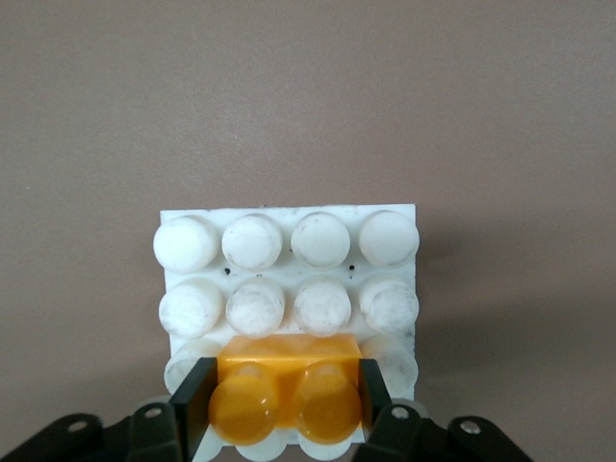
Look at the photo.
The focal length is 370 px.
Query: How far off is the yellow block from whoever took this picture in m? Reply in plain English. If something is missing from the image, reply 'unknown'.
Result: The yellow block is at a depth of 0.148m.
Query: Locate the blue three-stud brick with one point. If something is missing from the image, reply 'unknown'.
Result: unknown
